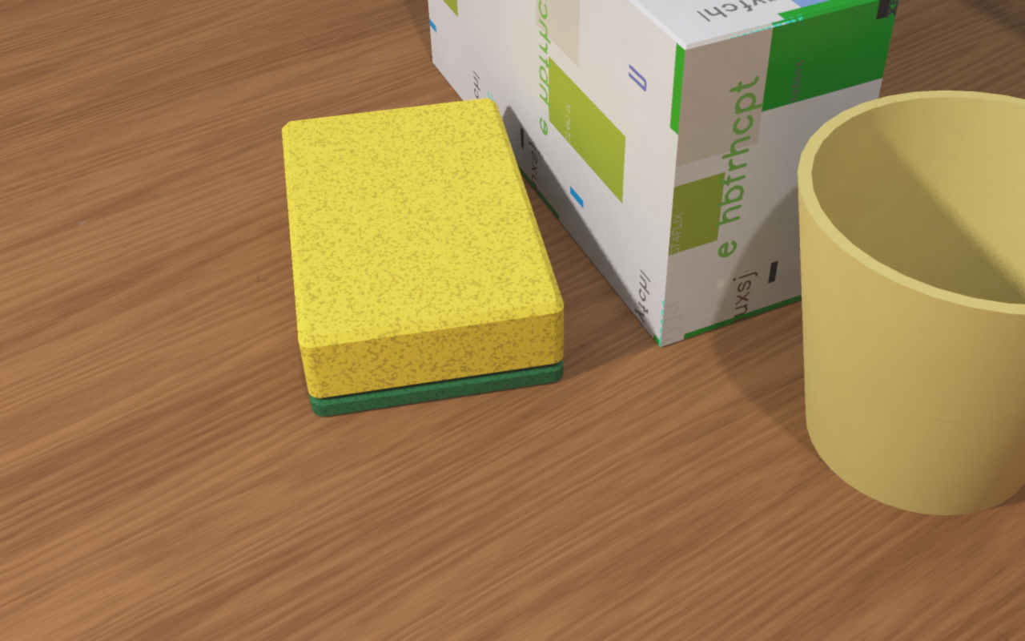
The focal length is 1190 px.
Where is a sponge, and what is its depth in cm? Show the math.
Location: (416, 259)
Edge pixels: (293, 270), (541, 239)
Apparent span = sqrt((541 - 293)**2 + (270 - 239)**2) = 250 px
Real span ~ 6.8 cm
Depth = focal length * real span / apparent span = 1190 * 6.8 / 250 = 32.4 cm
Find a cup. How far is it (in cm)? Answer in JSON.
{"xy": [897, 339], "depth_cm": 24.9}
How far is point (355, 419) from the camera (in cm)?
31.7
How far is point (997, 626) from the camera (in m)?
0.266
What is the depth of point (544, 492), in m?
0.297
